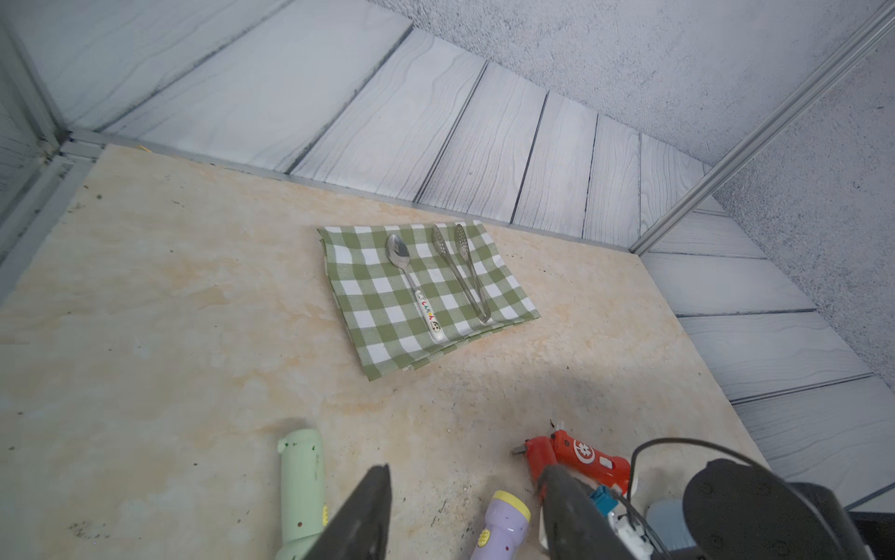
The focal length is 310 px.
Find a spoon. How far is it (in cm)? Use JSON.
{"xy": [396, 248], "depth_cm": 48.8}
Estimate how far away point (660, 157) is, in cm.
67.9
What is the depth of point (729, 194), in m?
0.725
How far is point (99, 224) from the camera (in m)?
0.351
